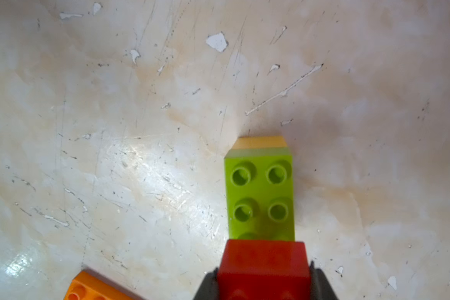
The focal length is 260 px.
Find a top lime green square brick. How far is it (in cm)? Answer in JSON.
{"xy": [258, 162], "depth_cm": 12.1}
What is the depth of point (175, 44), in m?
0.17
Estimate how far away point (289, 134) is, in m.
0.17
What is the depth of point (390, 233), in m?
0.18
